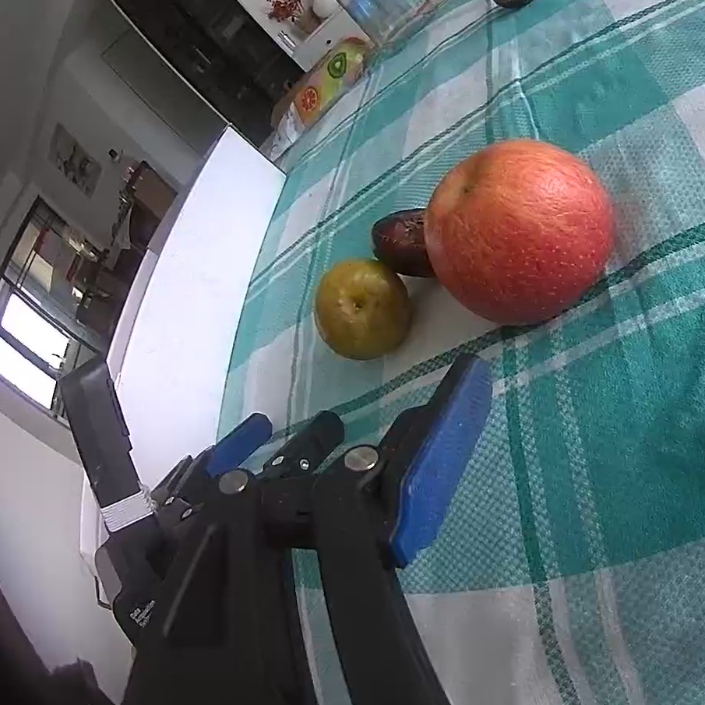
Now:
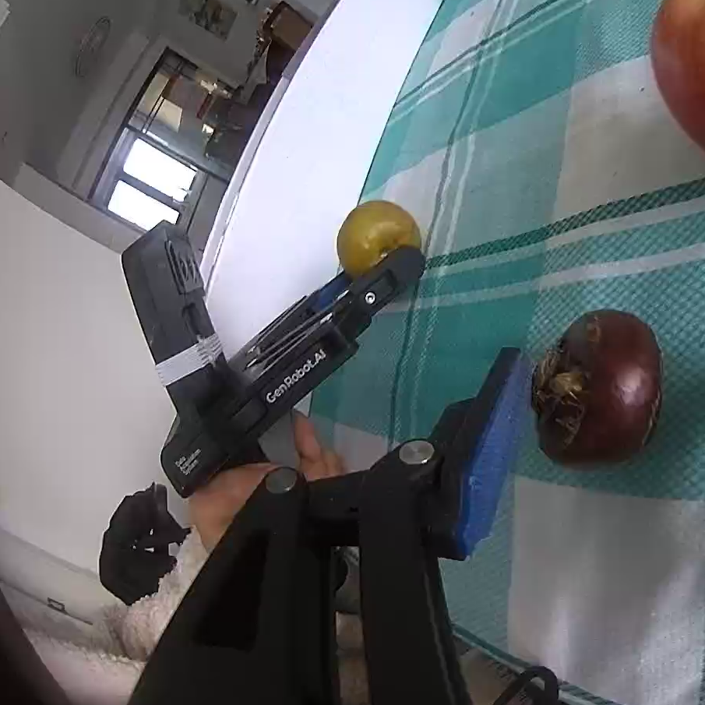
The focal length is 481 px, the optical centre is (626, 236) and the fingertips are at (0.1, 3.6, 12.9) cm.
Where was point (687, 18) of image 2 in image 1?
[444, 212]
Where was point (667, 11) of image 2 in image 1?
[433, 205]
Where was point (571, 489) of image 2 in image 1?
[427, 595]
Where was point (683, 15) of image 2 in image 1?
[442, 210]
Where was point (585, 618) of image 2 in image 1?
[464, 699]
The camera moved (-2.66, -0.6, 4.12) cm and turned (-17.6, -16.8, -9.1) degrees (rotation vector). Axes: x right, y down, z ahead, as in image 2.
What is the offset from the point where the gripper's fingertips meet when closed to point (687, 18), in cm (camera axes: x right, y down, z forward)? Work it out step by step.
In image 1: (444, 212)
Lens distortion: too large to triangulate
Depth ≈ 11.3 cm
Right of the camera ≈ 1.6 cm
Down from the camera ≈ -5.6 cm
Offset = (right, down, depth) − fingertips = (1.6, -5.6, 11.3) − (0.1, 3.6, 12.9) = (1.5, -9.2, -1.6) cm
Between the fingers? no
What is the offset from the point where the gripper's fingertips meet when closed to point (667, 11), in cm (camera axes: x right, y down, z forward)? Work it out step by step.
In image 1: (433, 205)
Lens distortion: too large to triangulate
Depth ≈ 12.2 cm
Right of the camera ≈ 1.1 cm
Down from the camera ≈ -6.2 cm
Offset = (right, down, depth) − fingertips = (1.1, -6.2, 12.2) − (0.1, 3.6, 12.9) = (1.0, -9.8, -0.7) cm
Between the fingers? no
